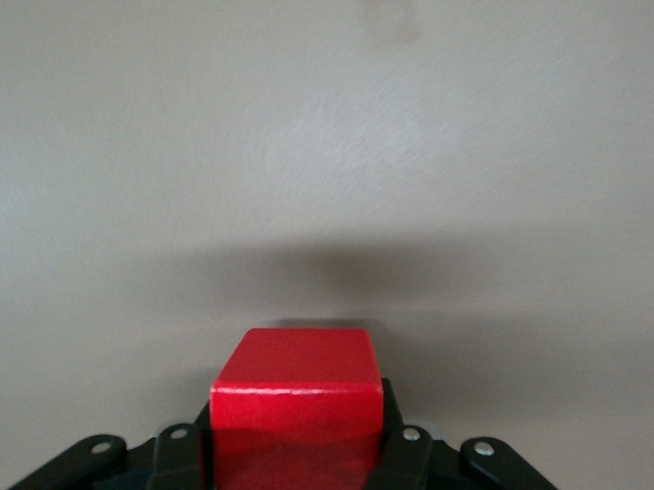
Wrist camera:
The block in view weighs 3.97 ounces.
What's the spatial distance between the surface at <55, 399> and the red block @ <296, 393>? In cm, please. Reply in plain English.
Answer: It comes to 16 cm.
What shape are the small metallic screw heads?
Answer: They look round.
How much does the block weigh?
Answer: 3.97 ounces
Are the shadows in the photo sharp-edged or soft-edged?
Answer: The shadows are mostly soft-edged.
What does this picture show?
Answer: A red block sits between the black parts of a gripper, in front of a plain, pale grey surface.
